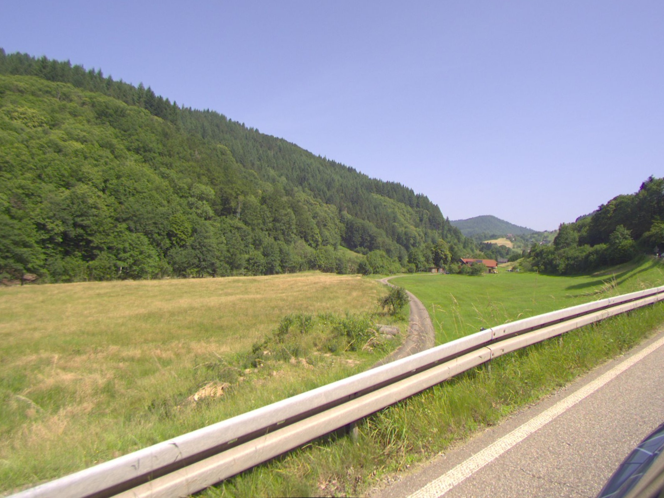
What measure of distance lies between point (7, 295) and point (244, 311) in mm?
44803

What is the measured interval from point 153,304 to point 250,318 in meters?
20.8

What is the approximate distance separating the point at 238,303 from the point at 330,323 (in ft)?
102

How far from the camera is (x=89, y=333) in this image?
131 ft

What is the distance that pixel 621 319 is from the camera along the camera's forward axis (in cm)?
751

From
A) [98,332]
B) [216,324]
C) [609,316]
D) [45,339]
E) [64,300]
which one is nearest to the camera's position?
[609,316]

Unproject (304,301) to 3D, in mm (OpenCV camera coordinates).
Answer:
(-4804, 8684, 71690)

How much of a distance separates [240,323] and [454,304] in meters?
44.0

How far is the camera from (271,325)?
2055 inches

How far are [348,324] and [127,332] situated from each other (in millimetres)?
24423

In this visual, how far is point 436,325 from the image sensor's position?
49.9m

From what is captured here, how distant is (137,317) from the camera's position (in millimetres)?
49008

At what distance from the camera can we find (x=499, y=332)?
4181 cm

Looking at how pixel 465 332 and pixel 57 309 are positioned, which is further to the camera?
pixel 57 309

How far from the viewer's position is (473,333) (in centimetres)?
4288

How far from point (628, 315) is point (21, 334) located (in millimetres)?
46701

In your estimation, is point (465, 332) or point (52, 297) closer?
point (465, 332)

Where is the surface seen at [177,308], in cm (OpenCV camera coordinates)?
(-2114, 788, 5565)

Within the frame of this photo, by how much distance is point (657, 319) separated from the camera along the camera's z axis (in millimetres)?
8981

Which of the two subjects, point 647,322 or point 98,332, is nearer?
point 647,322

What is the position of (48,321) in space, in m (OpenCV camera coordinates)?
(-33.56, 8.21, 47.74)

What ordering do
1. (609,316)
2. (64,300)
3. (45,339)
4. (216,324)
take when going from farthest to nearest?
1. (64,300)
2. (216,324)
3. (45,339)
4. (609,316)

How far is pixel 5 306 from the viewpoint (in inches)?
2212
